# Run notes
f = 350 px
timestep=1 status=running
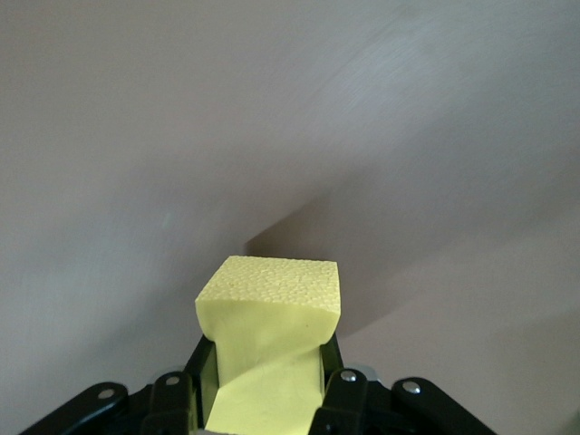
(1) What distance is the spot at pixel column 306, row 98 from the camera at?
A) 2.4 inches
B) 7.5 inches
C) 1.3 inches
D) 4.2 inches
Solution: B
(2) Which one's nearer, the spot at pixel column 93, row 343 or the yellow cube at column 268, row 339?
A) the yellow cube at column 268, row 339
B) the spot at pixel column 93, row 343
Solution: A
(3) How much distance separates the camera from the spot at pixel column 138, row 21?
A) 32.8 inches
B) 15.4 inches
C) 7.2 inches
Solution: C
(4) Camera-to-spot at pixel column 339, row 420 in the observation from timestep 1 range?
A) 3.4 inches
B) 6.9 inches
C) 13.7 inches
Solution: A
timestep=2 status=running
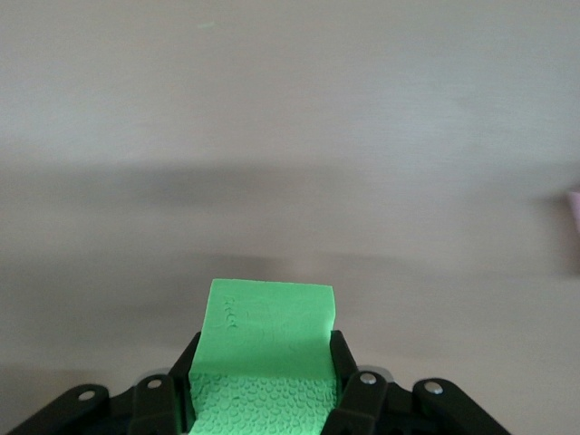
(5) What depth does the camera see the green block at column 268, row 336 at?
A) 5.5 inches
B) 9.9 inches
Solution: A
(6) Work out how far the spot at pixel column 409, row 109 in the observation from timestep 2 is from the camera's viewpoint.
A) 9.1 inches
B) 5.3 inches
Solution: A
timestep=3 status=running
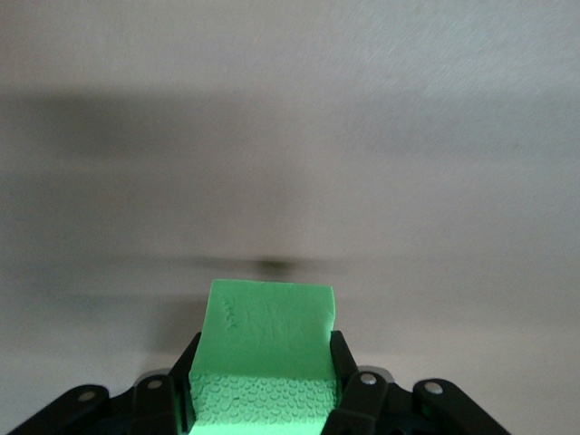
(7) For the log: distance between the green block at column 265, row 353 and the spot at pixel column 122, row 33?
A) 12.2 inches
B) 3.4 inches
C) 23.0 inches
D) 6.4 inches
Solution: D
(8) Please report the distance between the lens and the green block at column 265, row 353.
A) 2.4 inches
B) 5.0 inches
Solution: B
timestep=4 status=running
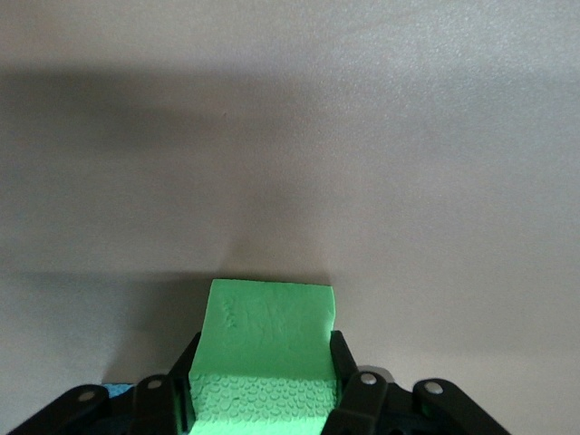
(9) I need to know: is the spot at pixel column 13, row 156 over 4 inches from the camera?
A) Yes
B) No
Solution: A
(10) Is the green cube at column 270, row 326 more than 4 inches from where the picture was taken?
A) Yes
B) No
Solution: A
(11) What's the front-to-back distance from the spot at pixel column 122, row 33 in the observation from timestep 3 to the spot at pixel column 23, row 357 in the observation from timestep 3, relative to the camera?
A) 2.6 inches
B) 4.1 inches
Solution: A
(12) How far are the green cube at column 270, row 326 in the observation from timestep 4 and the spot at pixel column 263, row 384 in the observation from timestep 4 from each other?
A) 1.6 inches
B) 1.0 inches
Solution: B
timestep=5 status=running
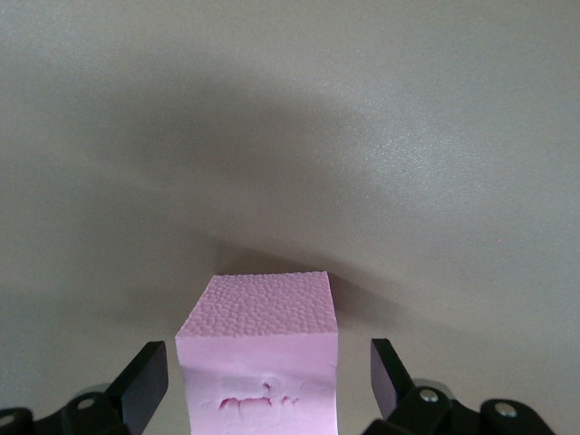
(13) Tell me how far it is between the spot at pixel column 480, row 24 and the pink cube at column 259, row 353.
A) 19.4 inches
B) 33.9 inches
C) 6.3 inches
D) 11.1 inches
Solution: C
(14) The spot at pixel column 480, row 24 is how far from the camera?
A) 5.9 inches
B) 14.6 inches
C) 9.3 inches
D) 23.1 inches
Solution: A
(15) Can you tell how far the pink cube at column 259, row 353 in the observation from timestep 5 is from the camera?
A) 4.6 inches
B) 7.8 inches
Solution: A
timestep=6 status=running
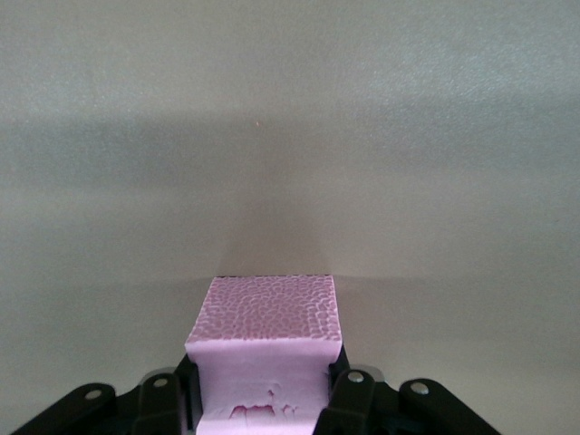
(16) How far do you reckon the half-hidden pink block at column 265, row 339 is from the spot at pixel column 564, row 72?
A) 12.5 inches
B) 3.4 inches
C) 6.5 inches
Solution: C
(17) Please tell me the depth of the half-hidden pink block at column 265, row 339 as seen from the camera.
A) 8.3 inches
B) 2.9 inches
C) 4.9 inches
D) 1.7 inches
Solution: C
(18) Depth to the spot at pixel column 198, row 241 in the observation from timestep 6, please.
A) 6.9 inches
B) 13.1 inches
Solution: A
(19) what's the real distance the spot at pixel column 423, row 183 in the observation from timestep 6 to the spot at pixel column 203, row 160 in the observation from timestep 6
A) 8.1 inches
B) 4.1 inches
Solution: B
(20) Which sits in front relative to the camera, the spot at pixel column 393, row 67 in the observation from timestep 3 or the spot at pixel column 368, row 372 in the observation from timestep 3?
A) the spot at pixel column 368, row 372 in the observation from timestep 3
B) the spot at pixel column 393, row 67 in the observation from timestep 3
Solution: A
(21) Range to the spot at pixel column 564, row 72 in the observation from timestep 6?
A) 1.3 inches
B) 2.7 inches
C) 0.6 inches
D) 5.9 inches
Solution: D
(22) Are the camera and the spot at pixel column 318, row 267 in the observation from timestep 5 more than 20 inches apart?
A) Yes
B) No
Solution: B
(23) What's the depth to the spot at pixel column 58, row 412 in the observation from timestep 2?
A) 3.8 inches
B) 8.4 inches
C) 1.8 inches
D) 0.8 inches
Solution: A
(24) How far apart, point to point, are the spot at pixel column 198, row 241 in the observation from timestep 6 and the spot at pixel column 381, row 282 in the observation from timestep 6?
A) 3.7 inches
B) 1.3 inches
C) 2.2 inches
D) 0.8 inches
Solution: A
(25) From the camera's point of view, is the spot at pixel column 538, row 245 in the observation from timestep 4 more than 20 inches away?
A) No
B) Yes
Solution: A
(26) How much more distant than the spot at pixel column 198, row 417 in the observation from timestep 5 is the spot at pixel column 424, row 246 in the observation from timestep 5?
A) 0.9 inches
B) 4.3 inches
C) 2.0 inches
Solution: C
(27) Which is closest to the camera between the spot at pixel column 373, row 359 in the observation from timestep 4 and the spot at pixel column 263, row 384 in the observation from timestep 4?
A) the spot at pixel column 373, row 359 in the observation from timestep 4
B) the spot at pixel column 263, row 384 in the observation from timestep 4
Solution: B
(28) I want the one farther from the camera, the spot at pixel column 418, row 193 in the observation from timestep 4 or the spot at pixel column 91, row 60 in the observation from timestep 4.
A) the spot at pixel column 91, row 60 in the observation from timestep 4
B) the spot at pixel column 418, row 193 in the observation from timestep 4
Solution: B
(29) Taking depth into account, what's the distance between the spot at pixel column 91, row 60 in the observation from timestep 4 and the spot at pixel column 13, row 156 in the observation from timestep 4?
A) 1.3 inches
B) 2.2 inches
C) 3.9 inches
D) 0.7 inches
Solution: B
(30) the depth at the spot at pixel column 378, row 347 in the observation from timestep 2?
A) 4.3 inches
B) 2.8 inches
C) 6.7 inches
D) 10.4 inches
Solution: D
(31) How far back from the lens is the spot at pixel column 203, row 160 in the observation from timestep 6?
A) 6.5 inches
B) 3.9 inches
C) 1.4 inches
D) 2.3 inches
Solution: A
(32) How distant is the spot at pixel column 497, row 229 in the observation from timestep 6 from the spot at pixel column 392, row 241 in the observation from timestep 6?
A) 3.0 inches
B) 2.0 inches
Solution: B
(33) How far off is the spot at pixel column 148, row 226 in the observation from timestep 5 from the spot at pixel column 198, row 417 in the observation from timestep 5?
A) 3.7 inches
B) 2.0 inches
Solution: A
